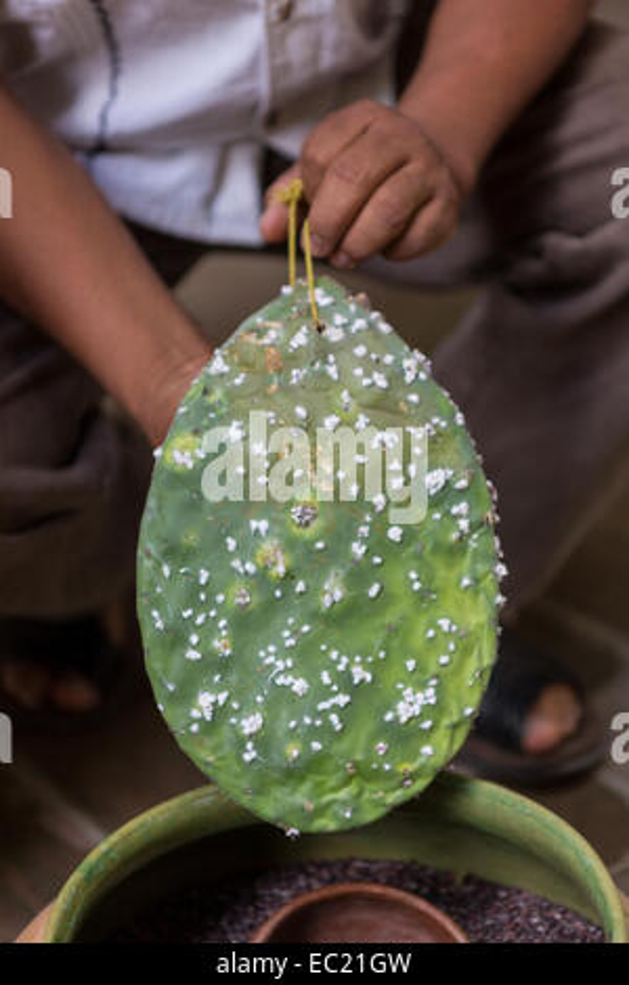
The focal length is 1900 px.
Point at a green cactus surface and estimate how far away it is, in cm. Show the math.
Pixel: (319, 573)
Edges: (319, 283), (323, 828)
Size in pixels = √((323 − 319)² + (828 − 283)²) = 545 px
Actual size ≈ 30.1 cm
Depth = focal length × actual size / size in pixels = 1900 × 30.1 / 545 = 104.9 cm
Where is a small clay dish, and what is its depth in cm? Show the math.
Pixel: (359, 918)
Edges: (261, 925), (462, 931)
Size in pixels = √((462 − 261)² + (931 − 925)²) = 201 px
Actual size ≈ 12.2 cm
Depth = focal length × actual size / size in pixels = 1900 × 12.2 / 201 = 115.3 cm
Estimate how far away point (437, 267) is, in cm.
160.6
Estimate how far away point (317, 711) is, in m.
1.050
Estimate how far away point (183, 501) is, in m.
1.036
